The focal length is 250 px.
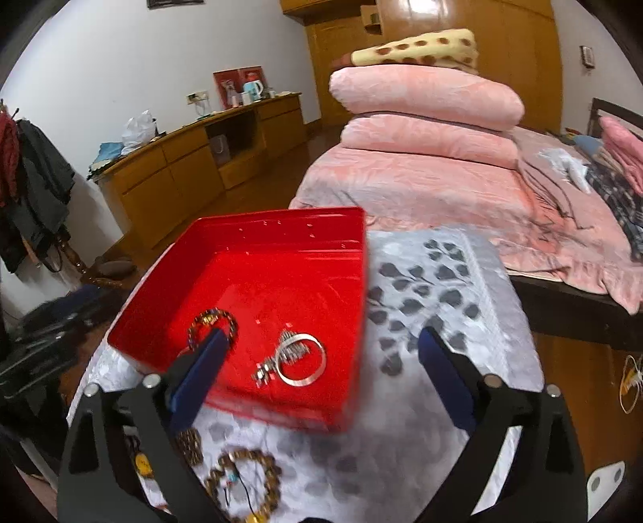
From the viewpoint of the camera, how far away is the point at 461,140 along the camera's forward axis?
0.618m

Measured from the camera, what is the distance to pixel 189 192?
4.906ft

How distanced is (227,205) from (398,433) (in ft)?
5.797

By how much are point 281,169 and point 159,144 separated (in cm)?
110.0

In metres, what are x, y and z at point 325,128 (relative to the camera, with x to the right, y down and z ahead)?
(0.033, -2.005, 3.284)

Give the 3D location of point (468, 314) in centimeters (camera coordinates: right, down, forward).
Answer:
(15.3, 5.3, 22.4)

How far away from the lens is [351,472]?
0.136 metres

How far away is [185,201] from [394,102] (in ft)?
4.784

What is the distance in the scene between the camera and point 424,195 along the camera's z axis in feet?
1.928

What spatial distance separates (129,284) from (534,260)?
6.383 ft

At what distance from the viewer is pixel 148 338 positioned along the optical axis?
0.235 meters

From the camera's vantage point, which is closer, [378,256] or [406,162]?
[378,256]

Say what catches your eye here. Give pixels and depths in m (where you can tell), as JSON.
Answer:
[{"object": "red box", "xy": [353, 289]}, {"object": "cloth", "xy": [433, 289], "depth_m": 0.257}, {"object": "dark beaded bracelet", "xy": [214, 316]}]

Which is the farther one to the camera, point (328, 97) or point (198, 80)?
point (328, 97)

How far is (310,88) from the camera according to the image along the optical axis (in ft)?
10.244

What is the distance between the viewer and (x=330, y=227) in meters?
0.307

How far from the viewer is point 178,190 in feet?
4.628

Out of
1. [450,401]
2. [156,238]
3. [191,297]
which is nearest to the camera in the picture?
[450,401]
